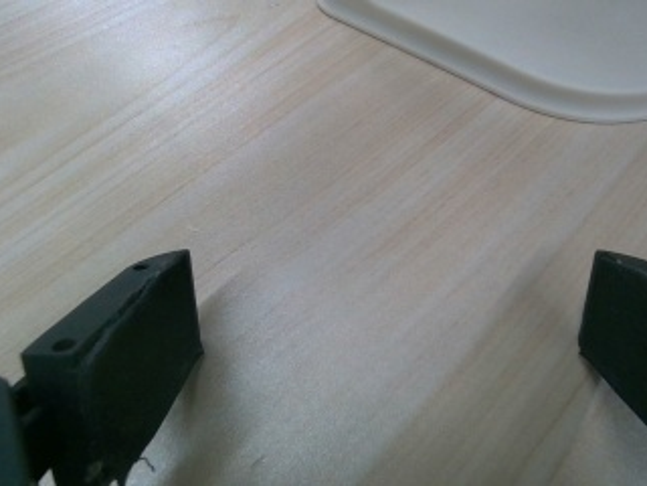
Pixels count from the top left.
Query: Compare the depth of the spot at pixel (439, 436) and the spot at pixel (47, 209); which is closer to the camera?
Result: the spot at pixel (439, 436)
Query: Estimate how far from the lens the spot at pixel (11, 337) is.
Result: roughly 11.0 centimetres
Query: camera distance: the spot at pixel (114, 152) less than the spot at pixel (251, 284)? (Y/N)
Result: N
